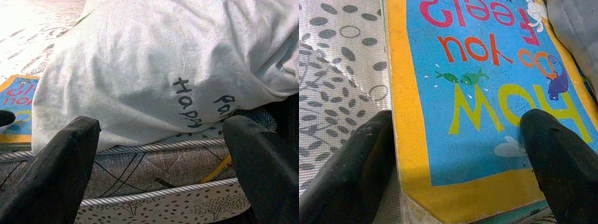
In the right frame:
Q1. How far would I have to move to get from the point at (493, 30) to the book near (485, 94) in a straight line?
A: 5.6 cm
B: 3.7 cm
A1. A

Q2. In this picture, how far from the camera is the book near (485, 94)?
A: 10.9 cm
B: 22.6 cm
A2. A

Q3. From this vantage point, how far off is the point at (494, 197)?
A: 4.1 cm
B: 8.4 cm
A3. B

Q4. For this image, determine the depth of the point at (325, 9).
A: 17.3 cm
B: 46.4 cm
C: 28.4 cm
D: 10.6 cm
A4. D

